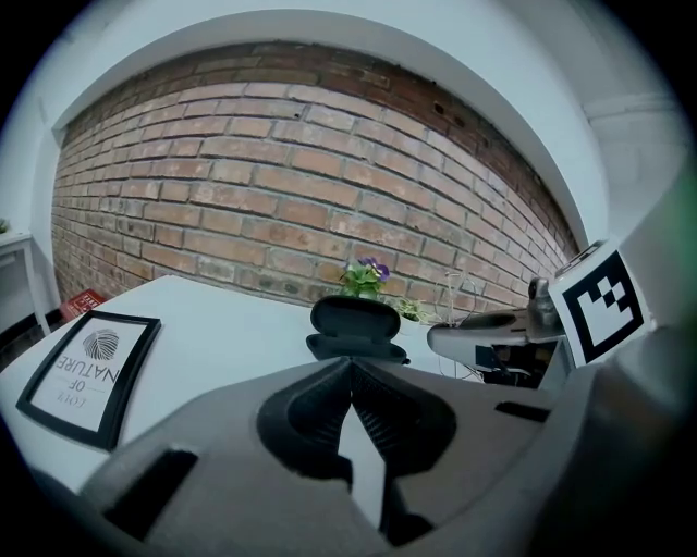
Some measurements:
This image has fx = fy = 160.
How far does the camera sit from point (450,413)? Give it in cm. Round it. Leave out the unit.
4
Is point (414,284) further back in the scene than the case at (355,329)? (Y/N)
Y
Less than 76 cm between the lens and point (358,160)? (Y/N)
Y
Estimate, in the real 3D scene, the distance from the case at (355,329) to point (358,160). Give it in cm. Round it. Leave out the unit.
36
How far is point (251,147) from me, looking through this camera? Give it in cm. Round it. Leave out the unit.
28
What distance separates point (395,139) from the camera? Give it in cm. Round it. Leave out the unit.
32
